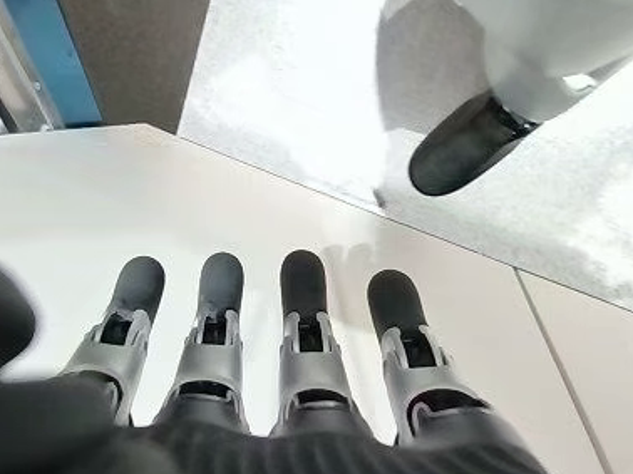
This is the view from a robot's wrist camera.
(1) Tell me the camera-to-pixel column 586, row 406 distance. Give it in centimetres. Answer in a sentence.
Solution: Pixel column 586, row 406 is at a depth of 26 cm.
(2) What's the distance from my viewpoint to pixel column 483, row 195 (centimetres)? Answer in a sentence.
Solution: Measured from the camera, pixel column 483, row 195 is 55 cm away.
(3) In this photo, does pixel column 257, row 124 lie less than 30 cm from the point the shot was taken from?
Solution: no
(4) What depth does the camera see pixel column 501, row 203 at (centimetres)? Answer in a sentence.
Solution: Pixel column 501, row 203 sits 55 cm from the camera.
